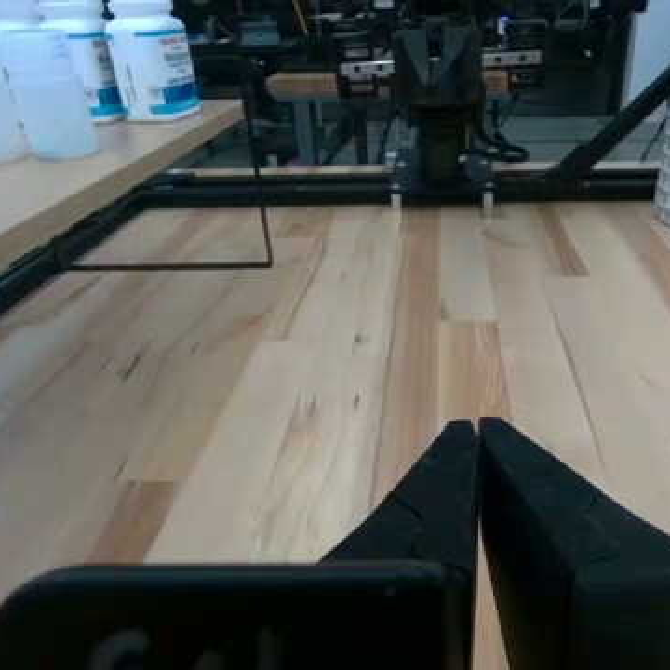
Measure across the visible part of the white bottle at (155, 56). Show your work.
Actual span ≈ 4.9 cm
Edges: (113, 66), (188, 50)
Span in the image = √((188 − 113)² + (66 − 50)²) = 77 px
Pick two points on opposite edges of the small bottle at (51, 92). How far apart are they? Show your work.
Actual span ≈ 3.4 cm
Edges: (15, 104), (79, 84)
Span in the image = √((79 − 15)² + (104 − 84)²) = 67 px
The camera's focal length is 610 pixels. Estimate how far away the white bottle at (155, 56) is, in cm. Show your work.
Distance = focal length × actual span ÷ span in the image = 610 × 4.9 ÷ 77 = 38.8 cm
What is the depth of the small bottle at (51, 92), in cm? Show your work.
Distance = focal length × actual span ÷ span in the image = 610 × 3.4 ÷ 67 = 31.0 cm
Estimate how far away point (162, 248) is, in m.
0.61
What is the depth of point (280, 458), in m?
0.33
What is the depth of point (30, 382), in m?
0.40
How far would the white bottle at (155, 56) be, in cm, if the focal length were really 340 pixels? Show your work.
Distance = focal length × actual span ÷ span in the image = 340 × 4.9 ÷ 77 = 21.6 cm
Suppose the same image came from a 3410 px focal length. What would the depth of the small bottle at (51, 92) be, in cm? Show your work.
Distance = focal length × actual span ÷ span in the image = 3410 × 3.4 ÷ 67 = 173.0 cm
